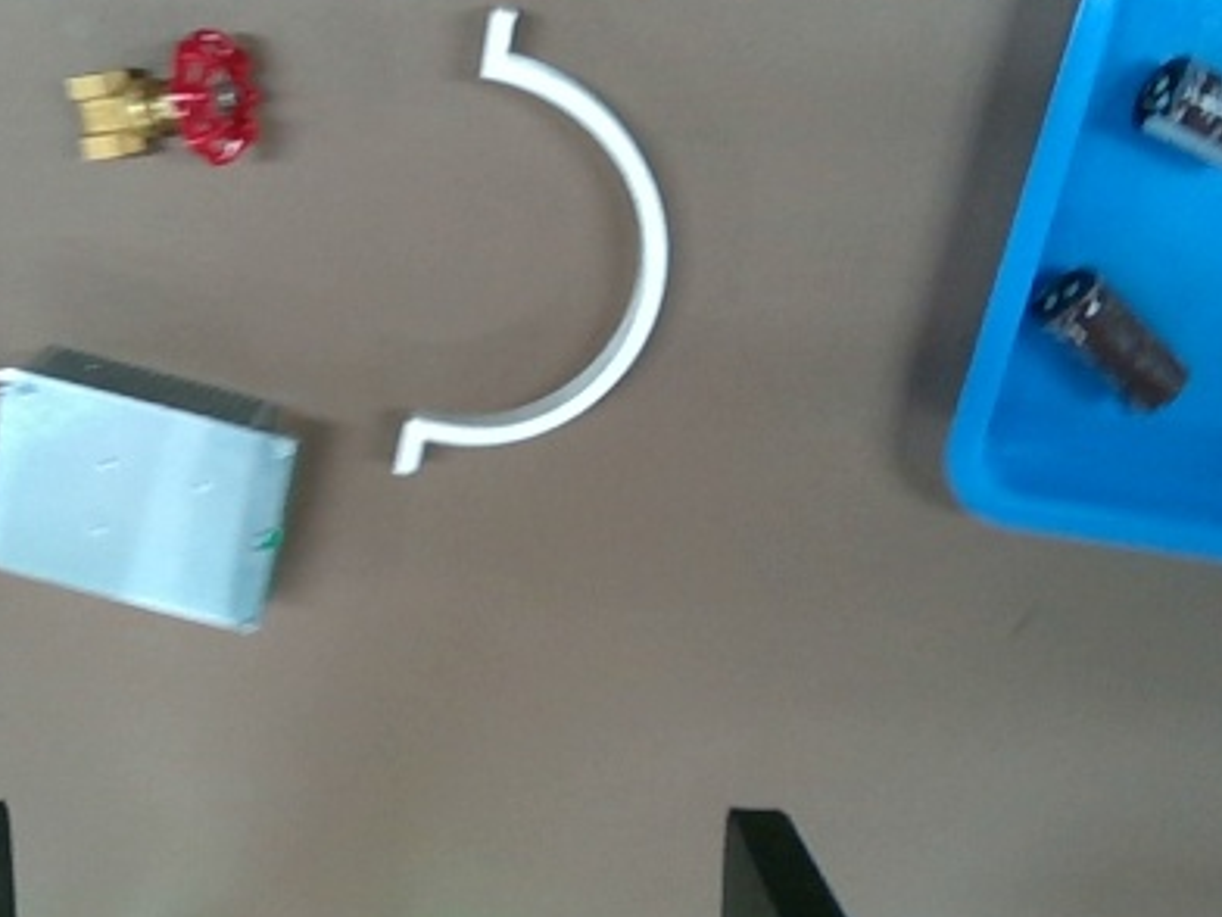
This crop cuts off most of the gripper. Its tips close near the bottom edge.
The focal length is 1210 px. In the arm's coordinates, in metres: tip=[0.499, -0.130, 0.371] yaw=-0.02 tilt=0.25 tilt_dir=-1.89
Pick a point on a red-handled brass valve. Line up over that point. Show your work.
Red-handled brass valve: at (207, 104)
Going straight down, the gripper lands at: (482, 277)
Gap right in the image ≈ -0.103 m
Gap up in the image ≈ 0.077 m
Image right, in the arm's axes = (cos(yaw), sin(yaw)) = (cos(-0.02), sin(-0.02)) = (1.000, -0.020)
Image up, in the arm's axes = (-sin(yaw), cos(yaw)) = (0.020, 1.000)
Move = gap right · image right + gap up · image up = -0.103 · (1.000, -0.020) + 0.077 · (0.020, 1.000) = (-0.101, 0.079) m
Target = tip + move = (0.499, -0.130) + (-0.101, 0.079) = (0.398, -0.051) m
Length of the move = √((-0.101)² + 0.079²) = 0.128 m
Lined up before moving (within 0.02 m)? 0.128 ≥ 0.02, so no
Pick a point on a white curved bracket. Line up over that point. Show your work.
White curved bracket: at (466, 431)
Going straight down, the gripper lands at: (482, 277)
Gap right in the image ≈ -0.007 m
Gap up in the image ≈ -0.063 m
Image right, in the arm's axes = (cos(yaw), sin(yaw)) = (cos(-0.02), sin(-0.02)) = (1.000, -0.020)
Image up, in the arm's axes = (-sin(yaw), cos(yaw)) = (0.020, 1.000)
Move = gap right · image right + gap up · image up = -0.007 · (1.000, -0.020) + (-0.063) · (0.020, 1.000) = (-0.008, -0.063) m
Target = tip + move = (0.499, -0.130) + (-0.008, -0.063) = (0.491, -0.193) m
Length of the move = √((-0.008)² + (-0.063)²) = 0.064 m
Lined up before moving (within 0.02 m)? 0.064 ≥ 0.02, so no
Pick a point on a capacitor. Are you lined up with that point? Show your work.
Capacitor: at (1080, 310)
Going straight down, the gripper lands at: (482, 277)
Gap right in the image ≈ 0.239 m
Gap up in the image ≈ -0.008 m
Image right, in the arm's axes = (cos(yaw), sin(yaw)) = (cos(-0.02), sin(-0.02)) = (1.000, -0.020)
Image up, in the arm's axes = (-sin(yaw), cos(yaw)) = (0.020, 1.000)
Move = gap right · image right + gap up · image up = 0.239 · (1.000, -0.020) + (-0.008) · (0.020, 1.000) = (0.239, -0.013) m
Target = tip + move = (0.499, -0.130) + (0.239, -0.013) = (0.738, -0.143) m
Length of the move = √(0.239² + (-0.013)²) = 0.239 m
Lined up (within 0.02 m)? 0.239 ≥ 0.02, so no
